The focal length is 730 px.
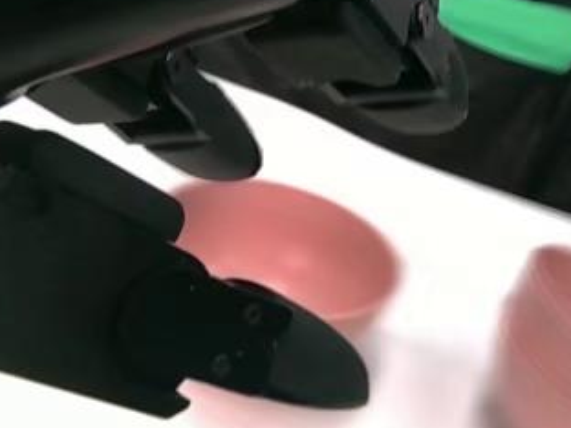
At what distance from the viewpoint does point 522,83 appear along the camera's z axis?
0.82m

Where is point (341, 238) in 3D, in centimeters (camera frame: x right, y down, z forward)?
(2.6, 1.1, 33.9)

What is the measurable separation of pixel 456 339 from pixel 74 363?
33.1cm

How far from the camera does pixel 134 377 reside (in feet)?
0.35

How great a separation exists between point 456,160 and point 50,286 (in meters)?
0.81

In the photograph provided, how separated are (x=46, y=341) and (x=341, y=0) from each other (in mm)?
66

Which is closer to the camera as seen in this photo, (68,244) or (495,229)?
(68,244)

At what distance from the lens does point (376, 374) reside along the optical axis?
1.163ft

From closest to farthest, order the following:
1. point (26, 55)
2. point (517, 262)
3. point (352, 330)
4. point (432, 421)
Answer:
point (26, 55) < point (352, 330) < point (432, 421) < point (517, 262)

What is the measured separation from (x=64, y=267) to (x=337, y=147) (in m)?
0.53

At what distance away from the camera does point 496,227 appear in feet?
1.82

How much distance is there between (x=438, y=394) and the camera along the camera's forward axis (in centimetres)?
35.6

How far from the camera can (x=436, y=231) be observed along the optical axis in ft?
1.72

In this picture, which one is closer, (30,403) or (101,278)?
(101,278)

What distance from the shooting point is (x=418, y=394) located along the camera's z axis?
0.35 meters

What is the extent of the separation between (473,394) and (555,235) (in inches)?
10.19

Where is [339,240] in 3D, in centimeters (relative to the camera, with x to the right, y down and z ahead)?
(2.6, 1.2, 34.0)

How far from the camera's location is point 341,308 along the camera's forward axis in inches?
13.09

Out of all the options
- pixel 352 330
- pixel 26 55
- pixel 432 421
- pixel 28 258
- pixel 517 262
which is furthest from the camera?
pixel 517 262

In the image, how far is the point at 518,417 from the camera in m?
0.30

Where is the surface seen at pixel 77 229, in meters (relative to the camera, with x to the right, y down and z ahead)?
(-0.028, 0.002, 0.101)

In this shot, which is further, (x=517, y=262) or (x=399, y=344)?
(x=517, y=262)

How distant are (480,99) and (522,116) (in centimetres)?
5.3
